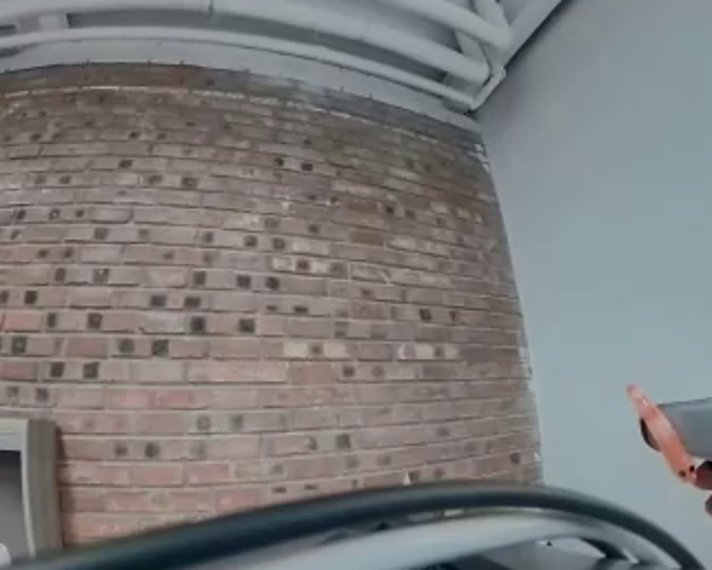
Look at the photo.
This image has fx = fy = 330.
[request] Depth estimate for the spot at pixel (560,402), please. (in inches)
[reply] I'd say 37.3 inches.
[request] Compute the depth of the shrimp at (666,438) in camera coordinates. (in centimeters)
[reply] About 10.4 centimeters from the camera.
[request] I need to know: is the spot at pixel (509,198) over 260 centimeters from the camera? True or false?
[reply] False.
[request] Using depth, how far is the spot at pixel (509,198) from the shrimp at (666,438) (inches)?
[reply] It's about 54.2 inches.
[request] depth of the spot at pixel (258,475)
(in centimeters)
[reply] Approximately 67.0 centimeters.
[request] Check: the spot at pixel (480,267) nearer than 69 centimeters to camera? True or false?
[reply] False.
